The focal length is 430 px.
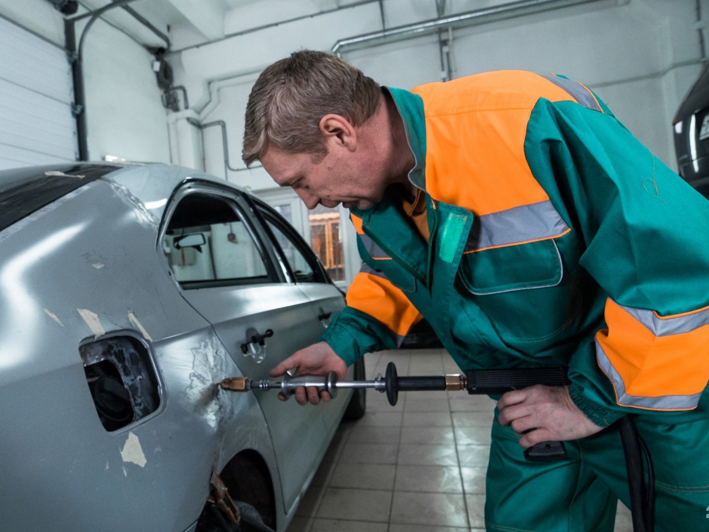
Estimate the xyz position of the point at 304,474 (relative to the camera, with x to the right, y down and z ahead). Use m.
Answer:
(-0.17, 0.72, 1.49)

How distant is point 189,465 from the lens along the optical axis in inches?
33.8

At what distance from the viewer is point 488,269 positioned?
0.92 meters

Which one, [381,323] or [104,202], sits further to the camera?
[381,323]

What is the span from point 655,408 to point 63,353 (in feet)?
3.24

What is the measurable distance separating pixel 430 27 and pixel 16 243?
566 centimetres

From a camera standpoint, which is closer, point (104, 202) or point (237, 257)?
point (104, 202)

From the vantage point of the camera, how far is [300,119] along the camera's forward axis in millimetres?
906

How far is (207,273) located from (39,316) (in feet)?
6.84

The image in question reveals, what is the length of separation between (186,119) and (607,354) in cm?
662

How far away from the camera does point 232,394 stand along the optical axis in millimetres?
1060

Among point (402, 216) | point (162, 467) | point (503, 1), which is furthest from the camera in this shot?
point (503, 1)

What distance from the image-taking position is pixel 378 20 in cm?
567

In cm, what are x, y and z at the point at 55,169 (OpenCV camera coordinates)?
(-77, -25, 112)

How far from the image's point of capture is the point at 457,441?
2.59 metres

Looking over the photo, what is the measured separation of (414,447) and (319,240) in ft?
15.0

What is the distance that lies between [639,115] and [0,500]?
6508mm

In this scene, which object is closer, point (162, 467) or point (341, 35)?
point (162, 467)

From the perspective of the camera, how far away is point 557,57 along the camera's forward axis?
17.7 ft

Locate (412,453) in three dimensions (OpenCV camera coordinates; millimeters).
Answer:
(333, 1079, 2483)

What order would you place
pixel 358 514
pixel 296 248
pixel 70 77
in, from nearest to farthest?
1. pixel 358 514
2. pixel 296 248
3. pixel 70 77

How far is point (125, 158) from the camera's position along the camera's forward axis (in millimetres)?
5314

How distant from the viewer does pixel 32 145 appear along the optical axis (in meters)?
3.98
